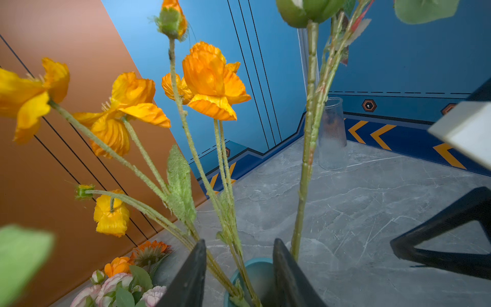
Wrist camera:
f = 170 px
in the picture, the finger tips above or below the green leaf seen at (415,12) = below
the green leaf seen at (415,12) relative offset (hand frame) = 0.128 meters right, 0.115 meters up, 0.088 meters forward
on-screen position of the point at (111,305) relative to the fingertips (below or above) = below
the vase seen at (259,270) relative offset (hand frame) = 0.024 meters right, 0.103 meters down, 0.050 meters forward
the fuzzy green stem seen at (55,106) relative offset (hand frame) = 0.119 meters left, 0.062 meters up, 0.052 meters forward
